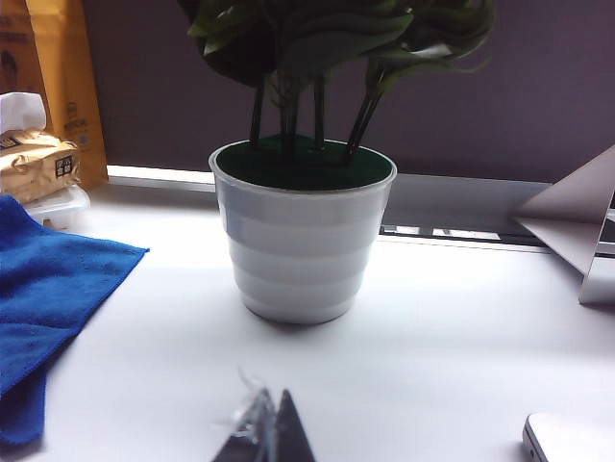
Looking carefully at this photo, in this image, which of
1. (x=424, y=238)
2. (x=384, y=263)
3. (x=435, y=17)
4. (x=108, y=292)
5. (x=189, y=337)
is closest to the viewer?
(x=435, y=17)

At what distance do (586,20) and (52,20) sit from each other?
2.192ft

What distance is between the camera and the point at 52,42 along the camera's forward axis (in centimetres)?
55.2

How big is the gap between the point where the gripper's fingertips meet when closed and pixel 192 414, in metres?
0.224

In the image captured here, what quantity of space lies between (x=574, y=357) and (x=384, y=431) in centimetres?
18.8

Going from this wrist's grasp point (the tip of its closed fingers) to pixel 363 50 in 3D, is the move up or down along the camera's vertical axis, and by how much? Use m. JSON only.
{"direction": "up", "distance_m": 0.148}

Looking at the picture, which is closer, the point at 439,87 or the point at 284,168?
the point at 284,168

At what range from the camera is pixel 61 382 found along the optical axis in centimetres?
31.0

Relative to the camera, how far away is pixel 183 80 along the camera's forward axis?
2.055ft

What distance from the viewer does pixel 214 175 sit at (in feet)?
1.133

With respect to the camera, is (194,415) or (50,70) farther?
(50,70)

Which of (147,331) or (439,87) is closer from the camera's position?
(147,331)

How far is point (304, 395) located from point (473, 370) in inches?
5.35

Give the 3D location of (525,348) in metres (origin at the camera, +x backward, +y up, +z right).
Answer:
(-0.371, -0.099, 0.177)

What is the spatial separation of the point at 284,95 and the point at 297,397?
0.715 feet

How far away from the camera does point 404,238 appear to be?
562mm

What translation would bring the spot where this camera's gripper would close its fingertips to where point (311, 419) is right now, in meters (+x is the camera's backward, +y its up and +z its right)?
(-0.197, -0.087, 0.007)

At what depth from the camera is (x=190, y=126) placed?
0.656 m

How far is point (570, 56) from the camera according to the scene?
0.564 m

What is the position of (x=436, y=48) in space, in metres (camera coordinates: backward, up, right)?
(-0.277, 0.116, 0.077)

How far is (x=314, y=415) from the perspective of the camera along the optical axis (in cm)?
29.5

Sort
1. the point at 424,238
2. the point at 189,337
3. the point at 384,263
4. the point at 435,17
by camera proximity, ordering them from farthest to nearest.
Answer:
the point at 424,238 → the point at 384,263 → the point at 189,337 → the point at 435,17

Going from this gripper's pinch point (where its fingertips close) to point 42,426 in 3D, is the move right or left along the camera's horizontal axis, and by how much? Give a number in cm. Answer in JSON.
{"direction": "left", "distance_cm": 15.9}

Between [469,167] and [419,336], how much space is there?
34.2cm

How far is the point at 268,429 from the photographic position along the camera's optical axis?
281 mm

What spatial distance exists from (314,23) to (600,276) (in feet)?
1.189

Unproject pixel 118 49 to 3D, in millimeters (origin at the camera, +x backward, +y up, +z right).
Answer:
(-615, 256, -276)
